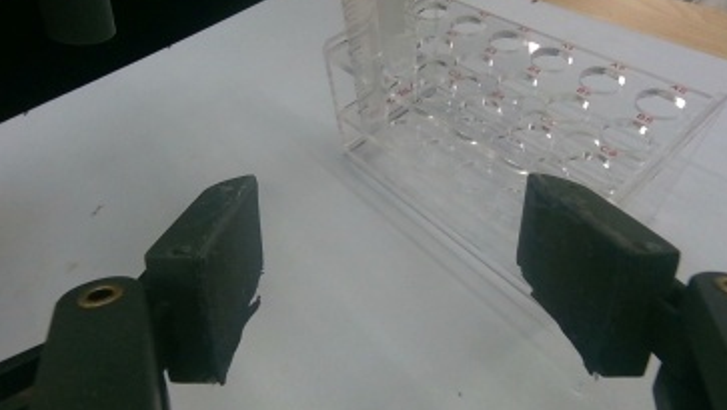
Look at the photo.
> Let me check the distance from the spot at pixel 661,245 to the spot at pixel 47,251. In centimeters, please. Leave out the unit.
29.3
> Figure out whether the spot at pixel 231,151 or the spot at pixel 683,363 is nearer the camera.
spot at pixel 683,363
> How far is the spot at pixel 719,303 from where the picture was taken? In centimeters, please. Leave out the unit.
6.3
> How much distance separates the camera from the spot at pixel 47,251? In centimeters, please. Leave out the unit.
24.9
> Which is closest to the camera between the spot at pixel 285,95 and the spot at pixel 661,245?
spot at pixel 661,245
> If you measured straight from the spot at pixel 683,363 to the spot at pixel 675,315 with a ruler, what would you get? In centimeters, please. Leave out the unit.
0.7
